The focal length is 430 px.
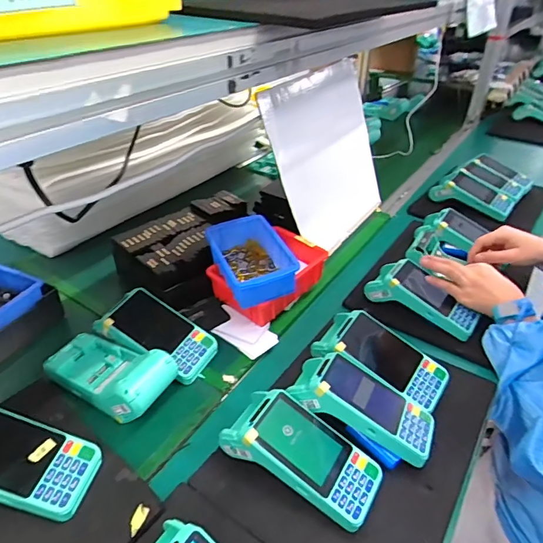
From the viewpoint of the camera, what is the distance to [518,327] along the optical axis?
1.971 feet

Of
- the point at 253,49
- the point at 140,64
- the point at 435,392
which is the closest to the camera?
the point at 140,64

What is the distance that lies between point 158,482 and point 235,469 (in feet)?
0.291

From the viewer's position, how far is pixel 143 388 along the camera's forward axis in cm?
48.8

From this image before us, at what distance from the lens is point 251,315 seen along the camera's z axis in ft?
2.120

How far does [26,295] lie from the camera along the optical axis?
623 millimetres

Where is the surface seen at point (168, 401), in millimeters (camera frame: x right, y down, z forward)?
(-135, 170, 562)

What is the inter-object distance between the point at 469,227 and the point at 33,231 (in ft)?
2.789

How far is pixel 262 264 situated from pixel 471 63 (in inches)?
61.67

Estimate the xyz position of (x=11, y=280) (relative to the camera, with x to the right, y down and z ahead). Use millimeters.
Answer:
(-405, 13, 667)

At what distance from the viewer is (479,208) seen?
100.9 centimetres

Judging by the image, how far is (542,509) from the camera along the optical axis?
623 millimetres

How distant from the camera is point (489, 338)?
63.6 cm

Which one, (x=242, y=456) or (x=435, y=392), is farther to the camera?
(x=435, y=392)

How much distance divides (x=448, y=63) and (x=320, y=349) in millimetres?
1758

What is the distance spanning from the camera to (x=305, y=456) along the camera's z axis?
459 mm

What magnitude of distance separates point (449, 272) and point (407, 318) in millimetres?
99

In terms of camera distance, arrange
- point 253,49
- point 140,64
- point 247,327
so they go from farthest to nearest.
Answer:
point 247,327, point 253,49, point 140,64

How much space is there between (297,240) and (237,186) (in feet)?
1.341

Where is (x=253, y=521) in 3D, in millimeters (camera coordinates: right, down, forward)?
(-18, 258, 441)

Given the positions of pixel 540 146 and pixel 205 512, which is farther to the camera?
pixel 540 146

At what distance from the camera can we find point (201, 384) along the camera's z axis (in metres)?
0.573
